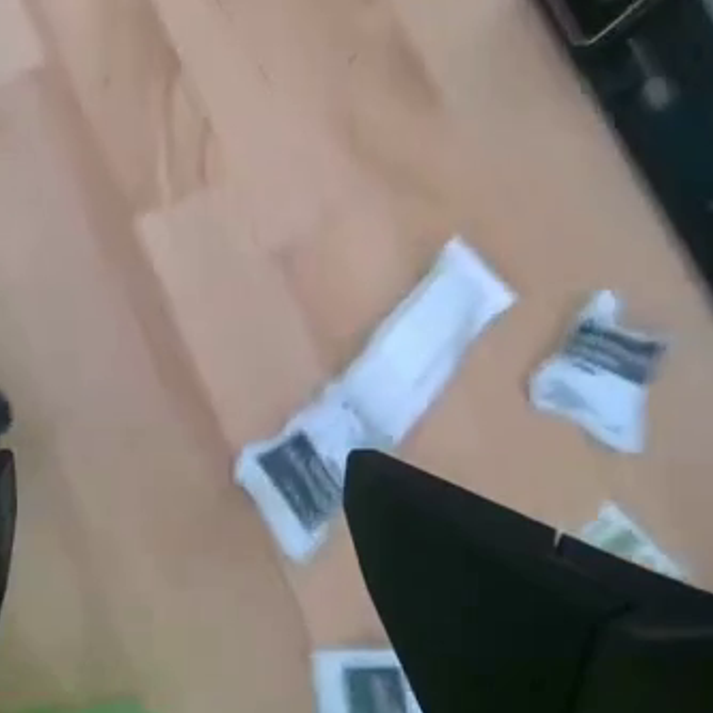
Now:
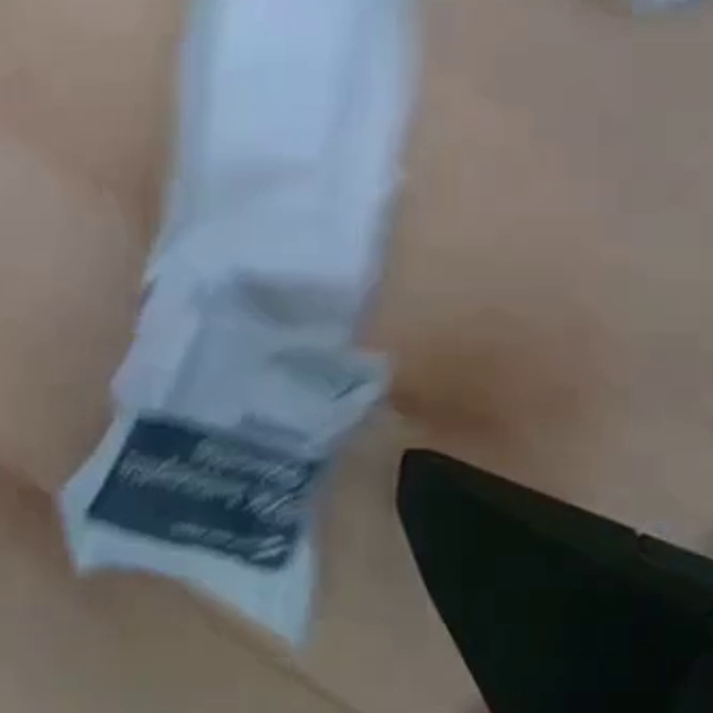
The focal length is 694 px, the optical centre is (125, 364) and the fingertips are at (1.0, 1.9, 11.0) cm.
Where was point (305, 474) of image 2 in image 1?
[335, 492]
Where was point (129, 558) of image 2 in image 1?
[251, 486]
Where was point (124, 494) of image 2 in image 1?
[270, 458]
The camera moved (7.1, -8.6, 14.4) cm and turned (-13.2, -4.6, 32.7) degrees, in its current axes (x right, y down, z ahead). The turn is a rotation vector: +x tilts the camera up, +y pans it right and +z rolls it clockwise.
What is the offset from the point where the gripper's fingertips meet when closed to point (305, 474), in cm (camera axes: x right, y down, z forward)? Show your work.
In image 1: (335, 492)
Lens distortion: small
With the camera's turn undone = (335, 492) rotated by (13.2, 4.6, -32.7) degrees = (388, 187)
Parallax in y = 187 - 474 = -287 px
Pixels from centre = 187 - 364 = -177 px
Depth = (focal length × move down - pixels from centre × move ahead) / parallax = (694 × (-8.6) - (-177) × 14.4) / (-287) = (-5968.4 - (-2548.8)) / (-287) = -3419.6 / (-287) = 11.9 cm
Right of the camera = (x - centre x) × depth / focal length = (305 - 125) × 11.9 / 694 = 3.1 cm
Down from the camera = (y - centre y) × depth / focal length = (474 - 364) × 11.9 / 694 = 1.9 cm
From the fingertips = (right, down, depth) - fingertips = (3.1, 1.9, 11.9) - (1.0, 1.9, 11.0) = (2.1, 0.0, 0.9) cm
Is that point where the fingertips would close? maybe
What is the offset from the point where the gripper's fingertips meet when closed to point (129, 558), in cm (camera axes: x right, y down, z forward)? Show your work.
In image 1: (251, 486)
Lens distortion: small
With the camera's turn undone = (251, 486) rotated by (13.2, 4.6, -32.7) degrees = (309, 229)
Parallax in y = 229 - 558 = -329 px
Pixels from centre = 229 - 364 = -135 px
Depth = (focal length × move down - pixels from centre × move ahead) / parallax = (694 × (-8.6) - (-135) × 14.4) / (-329) = (-5968.4 - (-1944)) / (-329) = -4024.4 / (-329) = 12.2 cm
Right of the camera = (x - centre x) × depth / focal length = (129 - 125) × 12.2 / 694 = 0.1 cm
Down from the camera = (y - centre y) × depth / focal length = (558 - 364) × 12.2 / 694 = 3.4 cm
From the fingertips = (right, down, depth) - fingertips = (0.1, 3.4, 12.2) - (1.0, 1.9, 11.0) = (-0.9, 1.5, 1.2) cm
Is that point where the fingertips would close? no
